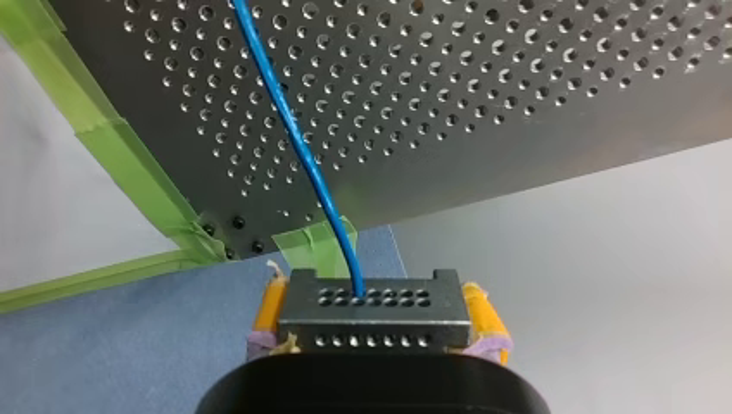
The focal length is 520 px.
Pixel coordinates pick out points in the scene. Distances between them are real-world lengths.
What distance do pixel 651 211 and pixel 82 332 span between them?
611 millimetres

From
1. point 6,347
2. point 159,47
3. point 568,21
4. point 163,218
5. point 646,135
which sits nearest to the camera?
point 568,21

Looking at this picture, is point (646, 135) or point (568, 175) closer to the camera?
point (646, 135)

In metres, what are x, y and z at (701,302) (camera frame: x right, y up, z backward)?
(0.354, -0.086, -0.553)

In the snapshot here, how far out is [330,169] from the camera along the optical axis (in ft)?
1.274

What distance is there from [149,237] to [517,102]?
319 millimetres

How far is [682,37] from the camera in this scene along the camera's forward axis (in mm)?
311

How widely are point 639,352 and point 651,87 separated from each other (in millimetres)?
398

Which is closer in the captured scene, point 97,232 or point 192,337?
point 97,232

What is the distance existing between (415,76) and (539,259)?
10.90 inches

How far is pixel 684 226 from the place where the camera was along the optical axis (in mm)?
485

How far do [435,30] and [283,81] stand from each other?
0.103 metres

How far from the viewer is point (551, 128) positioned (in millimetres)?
356

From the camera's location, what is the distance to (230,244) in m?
0.445

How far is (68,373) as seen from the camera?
60.9 centimetres

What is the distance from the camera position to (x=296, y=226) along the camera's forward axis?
429 mm

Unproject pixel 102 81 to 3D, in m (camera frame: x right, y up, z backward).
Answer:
(-0.177, 0.093, -0.348)

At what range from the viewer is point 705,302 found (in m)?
0.553

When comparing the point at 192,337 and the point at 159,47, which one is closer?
the point at 159,47

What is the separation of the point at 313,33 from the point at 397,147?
0.322 ft

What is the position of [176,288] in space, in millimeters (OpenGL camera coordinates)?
(-215, -76, -586)

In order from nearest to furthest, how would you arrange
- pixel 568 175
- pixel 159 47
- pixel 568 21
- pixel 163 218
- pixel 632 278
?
1. pixel 568 21
2. pixel 159 47
3. pixel 568 175
4. pixel 163 218
5. pixel 632 278

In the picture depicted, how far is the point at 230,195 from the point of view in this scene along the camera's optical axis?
1.348ft
